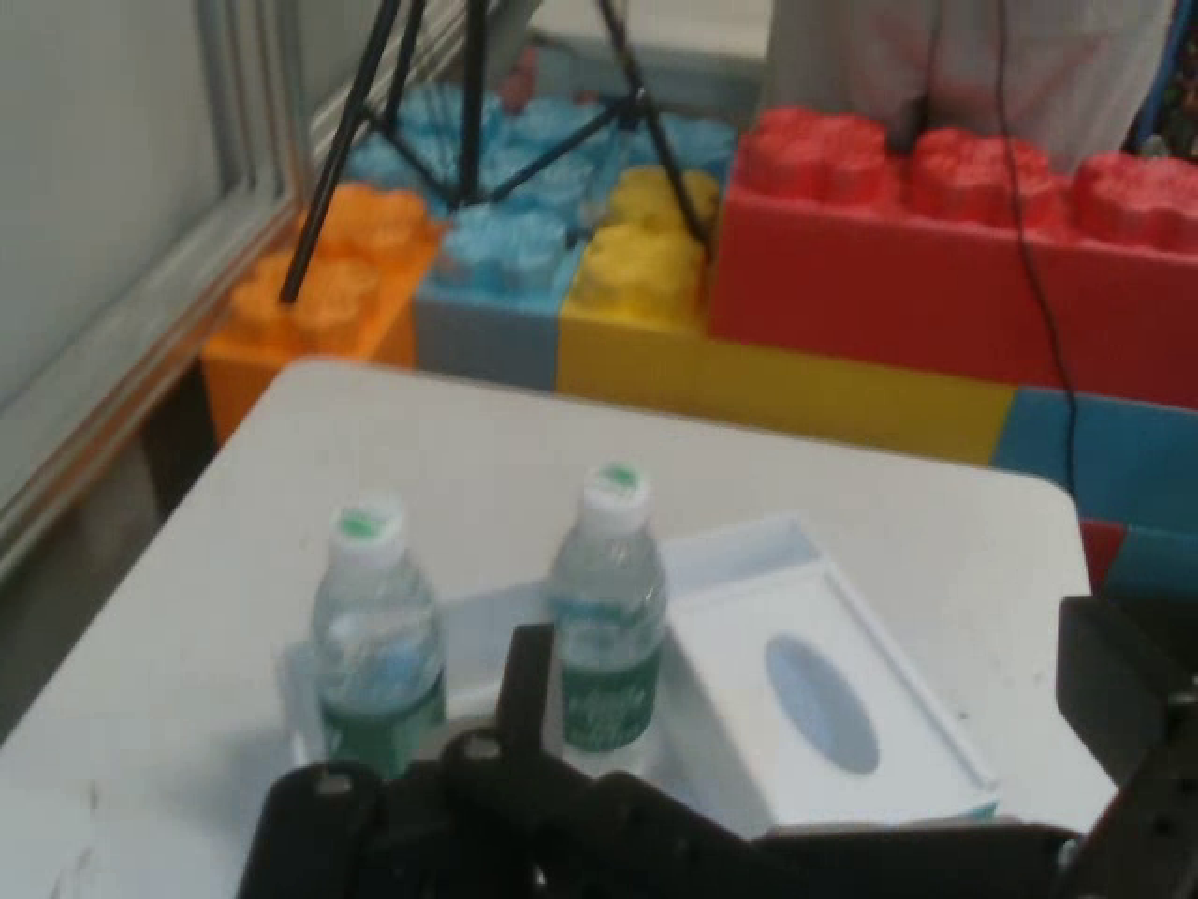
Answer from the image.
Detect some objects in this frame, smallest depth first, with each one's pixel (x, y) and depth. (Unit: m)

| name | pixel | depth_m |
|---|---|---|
| plastic water bottle | [375, 632] | 0.491 |
| plastic water bottle | [607, 583] | 0.519 |
| white tray | [783, 699] | 0.571 |
| red toy block | [833, 242] | 1.031 |
| blue toy block | [1135, 463] | 1.118 |
| yellow toy block | [880, 407] | 1.124 |
| yellow toy block | [633, 272] | 1.127 |
| yellow toy block | [620, 358] | 1.140 |
| blue toy block | [498, 283] | 1.142 |
| yellow toy block | [375, 250] | 1.143 |
| black tripod | [637, 105] | 1.150 |
| red toy block | [1103, 542] | 1.181 |
| blue toy block | [1161, 564] | 1.184 |
| yellow toy block | [644, 197] | 1.259 |
| blue toy block | [573, 188] | 1.259 |
| blue toy block | [373, 162] | 1.293 |
| blue toy block | [699, 145] | 1.374 |
| blue toy block | [433, 109] | 1.391 |
| blue toy block | [543, 124] | 1.394 |

